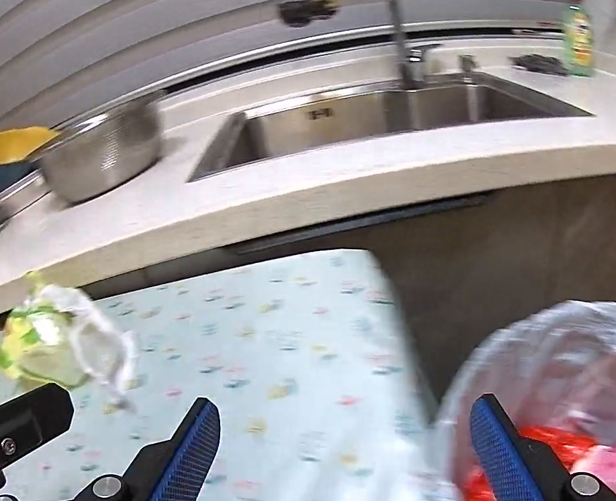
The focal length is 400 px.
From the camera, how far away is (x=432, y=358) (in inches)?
21.27

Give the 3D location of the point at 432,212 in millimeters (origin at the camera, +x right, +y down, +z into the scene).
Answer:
(128, -42, 410)

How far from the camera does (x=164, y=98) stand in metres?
0.899

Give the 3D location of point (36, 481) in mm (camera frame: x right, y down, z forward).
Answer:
(-228, 175, 236)

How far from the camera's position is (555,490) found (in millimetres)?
62

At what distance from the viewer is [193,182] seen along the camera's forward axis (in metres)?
0.495

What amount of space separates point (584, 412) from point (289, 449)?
0.278 meters

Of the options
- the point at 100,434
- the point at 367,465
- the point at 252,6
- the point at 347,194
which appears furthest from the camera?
the point at 252,6

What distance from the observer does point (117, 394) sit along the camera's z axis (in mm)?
303

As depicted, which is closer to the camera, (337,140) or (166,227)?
(166,227)

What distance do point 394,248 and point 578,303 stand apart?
0.223m

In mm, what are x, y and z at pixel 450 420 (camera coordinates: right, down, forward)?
(80, 95, 205)

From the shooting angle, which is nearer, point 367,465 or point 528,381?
point 367,465

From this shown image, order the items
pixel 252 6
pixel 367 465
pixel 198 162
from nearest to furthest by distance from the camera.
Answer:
pixel 367 465 < pixel 198 162 < pixel 252 6

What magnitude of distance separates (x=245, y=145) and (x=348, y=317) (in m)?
0.536

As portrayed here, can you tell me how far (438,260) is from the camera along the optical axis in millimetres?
457

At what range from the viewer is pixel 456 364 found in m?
0.551

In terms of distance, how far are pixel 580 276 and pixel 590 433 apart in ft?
0.861

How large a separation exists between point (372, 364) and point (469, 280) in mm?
261

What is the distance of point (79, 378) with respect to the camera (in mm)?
323

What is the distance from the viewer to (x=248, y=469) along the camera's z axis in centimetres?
21.9

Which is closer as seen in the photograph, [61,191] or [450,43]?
[61,191]

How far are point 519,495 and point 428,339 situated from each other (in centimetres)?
47.2
